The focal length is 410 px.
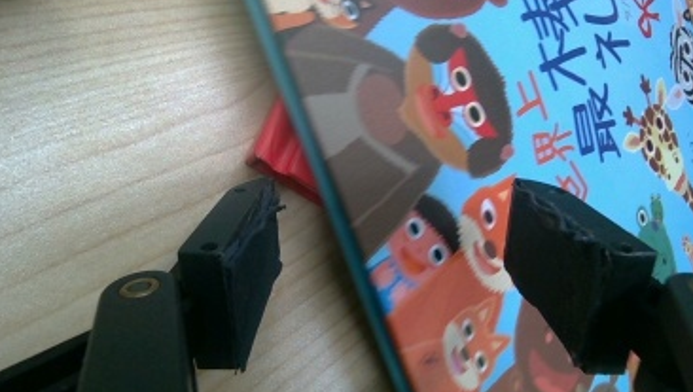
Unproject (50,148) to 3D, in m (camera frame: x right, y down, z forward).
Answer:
(-0.063, -0.010, 0.088)

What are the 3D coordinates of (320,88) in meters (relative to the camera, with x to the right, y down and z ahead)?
(-0.006, -0.027, 0.103)

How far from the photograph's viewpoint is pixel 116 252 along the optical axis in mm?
91

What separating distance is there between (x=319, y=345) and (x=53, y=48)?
0.309 ft

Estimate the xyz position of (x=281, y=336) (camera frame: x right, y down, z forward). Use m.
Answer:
(-0.017, 0.036, 0.106)

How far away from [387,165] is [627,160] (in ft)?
0.41

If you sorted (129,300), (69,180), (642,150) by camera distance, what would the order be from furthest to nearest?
1. (642,150)
2. (69,180)
3. (129,300)

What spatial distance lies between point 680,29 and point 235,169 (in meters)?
0.23

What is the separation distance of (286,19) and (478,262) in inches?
3.27

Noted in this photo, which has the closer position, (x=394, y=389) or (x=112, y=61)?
(x=112, y=61)

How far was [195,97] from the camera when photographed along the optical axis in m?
0.10

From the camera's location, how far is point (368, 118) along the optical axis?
10.2 cm

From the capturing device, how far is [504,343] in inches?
4.87

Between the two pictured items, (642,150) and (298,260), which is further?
(642,150)

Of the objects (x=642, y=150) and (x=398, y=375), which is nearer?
(x=398, y=375)

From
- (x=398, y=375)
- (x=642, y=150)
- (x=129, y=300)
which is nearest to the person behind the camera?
(x=129, y=300)

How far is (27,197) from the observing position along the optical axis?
0.09 meters

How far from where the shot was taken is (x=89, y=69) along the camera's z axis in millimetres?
93

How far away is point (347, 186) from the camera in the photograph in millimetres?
103

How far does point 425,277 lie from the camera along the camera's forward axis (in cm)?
11.3

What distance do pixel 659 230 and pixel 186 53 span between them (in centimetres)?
19.3

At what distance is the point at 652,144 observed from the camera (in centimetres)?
17.8
